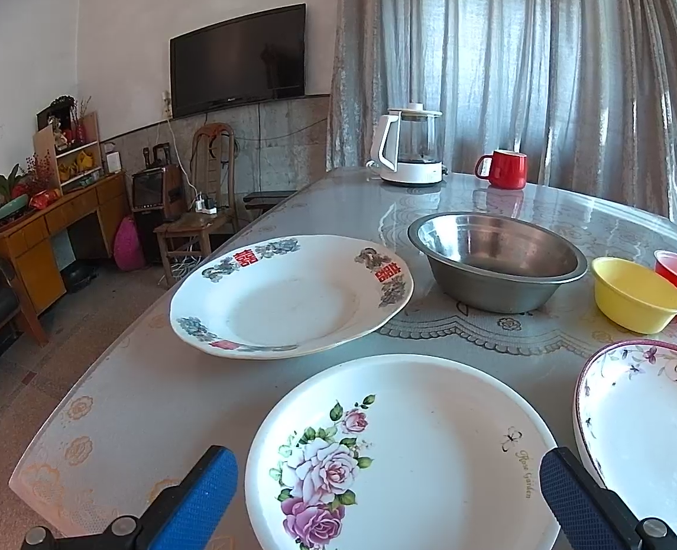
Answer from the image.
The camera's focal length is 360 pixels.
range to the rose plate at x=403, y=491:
15.2 cm
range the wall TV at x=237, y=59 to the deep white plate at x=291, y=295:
222.0 cm
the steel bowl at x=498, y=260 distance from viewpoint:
36.2 cm
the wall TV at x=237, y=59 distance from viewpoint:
193.9 cm
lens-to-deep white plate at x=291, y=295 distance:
32.8 cm
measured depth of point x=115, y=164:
247.4 cm
